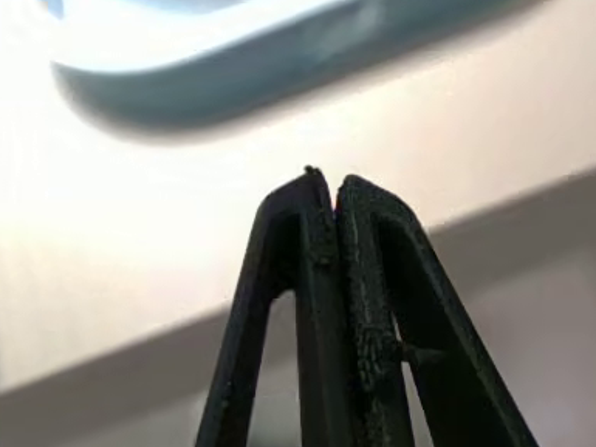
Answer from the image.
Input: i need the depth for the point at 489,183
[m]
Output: 0.526 m
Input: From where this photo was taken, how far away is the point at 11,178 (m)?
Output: 0.609 m
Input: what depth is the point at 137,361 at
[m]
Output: 0.531 m
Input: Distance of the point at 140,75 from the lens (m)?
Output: 0.570 m
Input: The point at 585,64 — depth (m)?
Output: 0.553 m
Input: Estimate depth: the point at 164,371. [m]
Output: 0.538 m
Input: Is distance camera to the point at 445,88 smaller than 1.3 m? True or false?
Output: True
